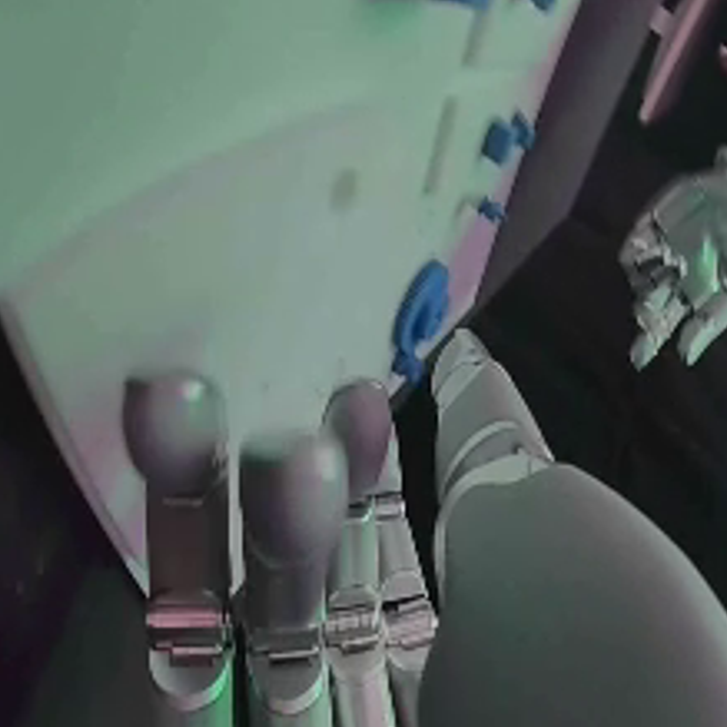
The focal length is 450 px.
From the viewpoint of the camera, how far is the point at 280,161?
16.5 centimetres

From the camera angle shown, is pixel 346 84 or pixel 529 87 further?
pixel 529 87

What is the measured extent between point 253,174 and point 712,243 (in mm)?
389

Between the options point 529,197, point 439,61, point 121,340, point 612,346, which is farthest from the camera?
point 612,346

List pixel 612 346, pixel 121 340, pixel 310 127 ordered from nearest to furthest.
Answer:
pixel 121 340, pixel 310 127, pixel 612 346

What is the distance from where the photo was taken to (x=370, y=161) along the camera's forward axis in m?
0.211

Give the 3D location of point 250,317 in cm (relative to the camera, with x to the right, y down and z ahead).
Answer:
(-4.7, -1.6, 19.1)

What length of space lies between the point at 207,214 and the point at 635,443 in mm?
999

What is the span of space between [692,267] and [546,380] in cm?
60.2

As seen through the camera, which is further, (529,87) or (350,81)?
(529,87)

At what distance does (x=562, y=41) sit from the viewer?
0.313 metres

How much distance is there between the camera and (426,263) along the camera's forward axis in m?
0.327

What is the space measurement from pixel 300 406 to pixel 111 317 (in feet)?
0.472

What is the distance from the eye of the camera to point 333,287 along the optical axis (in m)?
0.238

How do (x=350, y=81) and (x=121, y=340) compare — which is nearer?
(x=121, y=340)

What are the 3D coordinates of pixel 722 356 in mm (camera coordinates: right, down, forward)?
(1173, -90, 1196)

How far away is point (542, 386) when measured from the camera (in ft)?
2.995

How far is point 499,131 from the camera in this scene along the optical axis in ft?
0.909

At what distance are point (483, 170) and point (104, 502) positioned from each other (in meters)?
0.288

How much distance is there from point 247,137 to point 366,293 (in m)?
0.135

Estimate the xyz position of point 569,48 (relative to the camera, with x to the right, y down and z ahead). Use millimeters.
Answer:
(156, -227, 337)

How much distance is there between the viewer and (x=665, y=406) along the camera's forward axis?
0.976m

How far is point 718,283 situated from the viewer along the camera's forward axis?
1.066 feet
